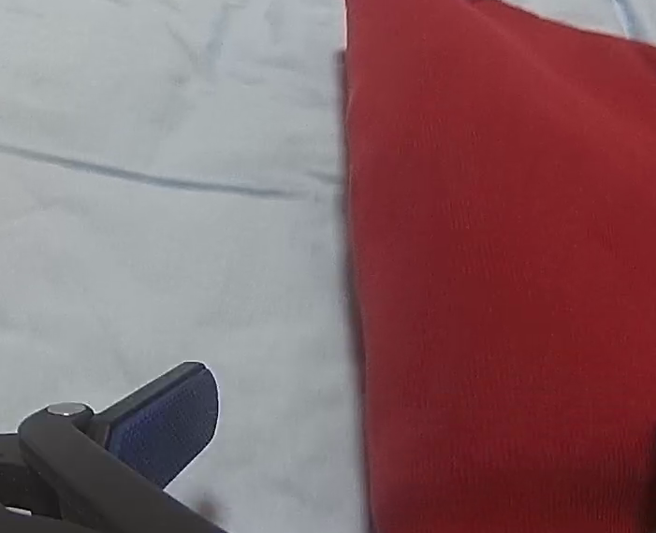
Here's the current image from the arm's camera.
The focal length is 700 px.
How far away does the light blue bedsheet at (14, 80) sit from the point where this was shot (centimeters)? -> It's about 26.4 cm away.
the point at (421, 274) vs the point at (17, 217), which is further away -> The point at (17, 217), by depth.
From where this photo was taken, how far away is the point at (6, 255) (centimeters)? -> It's roughly 21.2 cm from the lens.
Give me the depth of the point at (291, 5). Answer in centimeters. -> It's roughly 34.3 cm from the lens.
